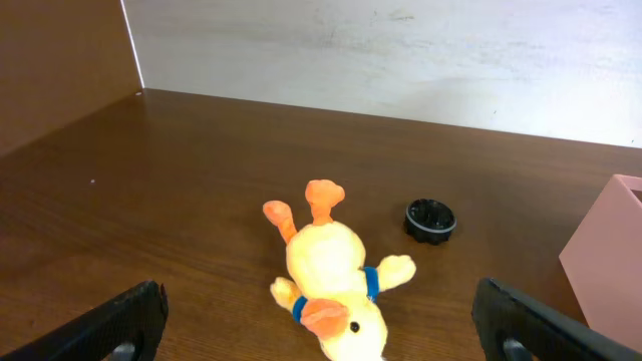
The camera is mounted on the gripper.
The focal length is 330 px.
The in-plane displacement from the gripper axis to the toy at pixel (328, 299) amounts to 0.5 centimetres right and 10.5 centimetres down.
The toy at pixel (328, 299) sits 14.6 centimetres from the gripper's fingertips.
